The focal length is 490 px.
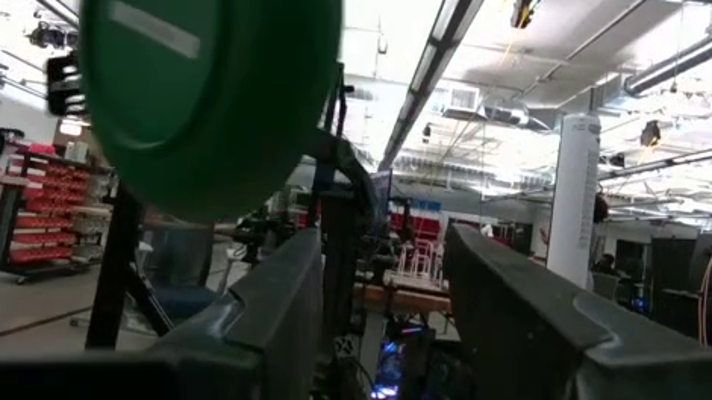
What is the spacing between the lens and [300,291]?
8.2 centimetres

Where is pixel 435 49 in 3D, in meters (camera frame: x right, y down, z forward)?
(0.564, -1.077, 3.492)

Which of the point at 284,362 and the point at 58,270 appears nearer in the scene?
the point at 284,362

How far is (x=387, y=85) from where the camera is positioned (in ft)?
17.737

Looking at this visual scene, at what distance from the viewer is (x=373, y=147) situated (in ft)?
18.283

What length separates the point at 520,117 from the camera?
5.544 m

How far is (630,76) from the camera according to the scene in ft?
14.760

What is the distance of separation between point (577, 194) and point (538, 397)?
2.255 m

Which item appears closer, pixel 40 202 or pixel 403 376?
pixel 403 376

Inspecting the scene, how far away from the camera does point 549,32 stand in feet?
13.616

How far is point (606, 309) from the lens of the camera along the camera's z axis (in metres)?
0.070

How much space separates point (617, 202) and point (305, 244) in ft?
21.052

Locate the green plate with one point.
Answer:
[212, 52]

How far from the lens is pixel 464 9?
9.079 feet

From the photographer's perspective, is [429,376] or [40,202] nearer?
[429,376]

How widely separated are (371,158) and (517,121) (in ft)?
5.478

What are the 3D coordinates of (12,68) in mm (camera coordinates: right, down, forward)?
(-3824, -1455, 5192)

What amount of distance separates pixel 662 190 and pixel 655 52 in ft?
6.790
